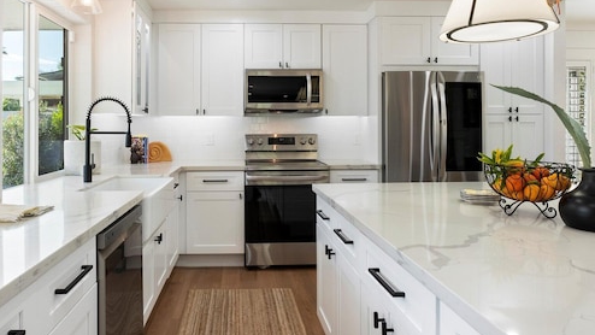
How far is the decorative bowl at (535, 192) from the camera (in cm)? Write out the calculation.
Endpoints: (485, 176), (573, 176)
True size ≈ 31.8 cm
Size in pixels = 573 - 485 = 88 px
Focal length ≈ 400 px
Distance = focal length * true size / size in pixels = 400 * 31.8 / 88 = 144.5 cm
